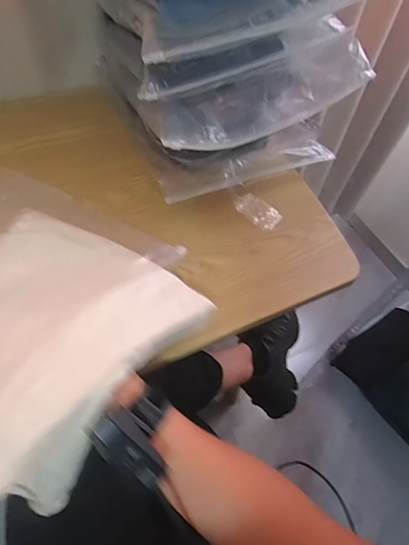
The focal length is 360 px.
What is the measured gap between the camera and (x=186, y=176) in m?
0.570

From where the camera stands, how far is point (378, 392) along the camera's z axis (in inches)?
42.47

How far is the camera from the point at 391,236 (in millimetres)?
1359

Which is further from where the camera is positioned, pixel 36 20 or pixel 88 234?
pixel 36 20

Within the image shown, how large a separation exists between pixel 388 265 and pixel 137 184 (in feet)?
3.984

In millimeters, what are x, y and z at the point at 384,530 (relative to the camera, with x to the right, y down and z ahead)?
(520, 745, 1036)

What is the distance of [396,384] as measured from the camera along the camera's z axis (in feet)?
3.405

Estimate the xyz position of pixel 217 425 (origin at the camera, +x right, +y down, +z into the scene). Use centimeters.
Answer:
(4.2, 49.6, 116.1)

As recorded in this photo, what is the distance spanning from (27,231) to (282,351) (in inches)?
21.71

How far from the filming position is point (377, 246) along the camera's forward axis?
144.4cm

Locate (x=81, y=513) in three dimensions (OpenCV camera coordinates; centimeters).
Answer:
(-14.6, 28.7, 42.7)

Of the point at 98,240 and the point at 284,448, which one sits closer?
the point at 98,240

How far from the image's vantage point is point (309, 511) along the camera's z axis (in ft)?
1.054

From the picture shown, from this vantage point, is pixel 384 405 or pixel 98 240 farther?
pixel 384 405

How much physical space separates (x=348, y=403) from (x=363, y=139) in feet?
2.680

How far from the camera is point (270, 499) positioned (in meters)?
0.316

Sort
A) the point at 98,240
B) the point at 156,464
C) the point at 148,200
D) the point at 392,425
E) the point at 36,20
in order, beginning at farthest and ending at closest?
the point at 392,425
the point at 36,20
the point at 148,200
the point at 98,240
the point at 156,464

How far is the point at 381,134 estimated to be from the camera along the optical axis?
116.6 centimetres

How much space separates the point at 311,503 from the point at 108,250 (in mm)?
353

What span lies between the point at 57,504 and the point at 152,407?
139 mm

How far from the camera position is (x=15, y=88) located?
68.6 centimetres

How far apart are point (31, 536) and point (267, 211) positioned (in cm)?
52.4

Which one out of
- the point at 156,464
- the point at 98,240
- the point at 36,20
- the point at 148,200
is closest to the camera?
the point at 156,464
